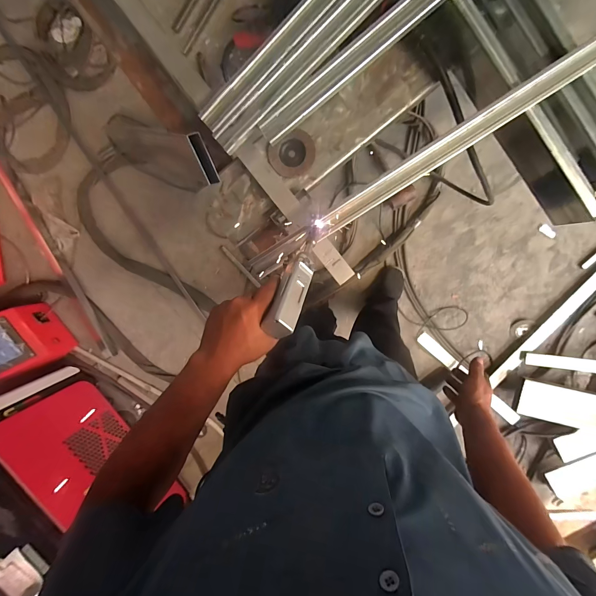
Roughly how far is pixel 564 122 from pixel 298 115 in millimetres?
486

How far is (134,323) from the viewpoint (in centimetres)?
149.7

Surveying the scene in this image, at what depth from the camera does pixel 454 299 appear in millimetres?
1357

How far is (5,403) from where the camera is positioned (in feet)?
3.809

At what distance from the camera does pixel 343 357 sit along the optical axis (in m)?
0.483

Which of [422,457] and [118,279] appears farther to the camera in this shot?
[118,279]

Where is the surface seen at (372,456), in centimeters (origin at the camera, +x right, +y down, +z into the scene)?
(6.7, 14.3, 27.5)

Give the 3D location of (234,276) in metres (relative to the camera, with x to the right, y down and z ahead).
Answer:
(-0.289, -0.099, 1.403)

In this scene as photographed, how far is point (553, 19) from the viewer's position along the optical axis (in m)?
0.518

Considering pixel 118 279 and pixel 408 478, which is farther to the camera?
pixel 118 279

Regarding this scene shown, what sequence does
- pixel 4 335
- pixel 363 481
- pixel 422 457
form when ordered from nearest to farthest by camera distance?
pixel 363 481 → pixel 422 457 → pixel 4 335

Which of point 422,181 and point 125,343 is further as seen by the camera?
point 125,343

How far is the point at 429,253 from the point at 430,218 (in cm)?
15.0

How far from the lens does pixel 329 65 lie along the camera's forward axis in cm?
53.2

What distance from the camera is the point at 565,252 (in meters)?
1.305

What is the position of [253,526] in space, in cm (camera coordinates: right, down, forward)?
(-3.2, 16.7, 22.4)

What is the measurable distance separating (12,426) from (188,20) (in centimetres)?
174.9

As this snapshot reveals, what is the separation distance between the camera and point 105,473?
1.169ft

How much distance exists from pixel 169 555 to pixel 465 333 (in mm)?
1432

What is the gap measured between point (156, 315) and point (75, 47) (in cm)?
123.8

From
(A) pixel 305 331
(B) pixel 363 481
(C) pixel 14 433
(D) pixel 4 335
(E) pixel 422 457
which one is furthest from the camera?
(D) pixel 4 335

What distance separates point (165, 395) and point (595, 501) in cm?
215.2

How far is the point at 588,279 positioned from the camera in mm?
1301
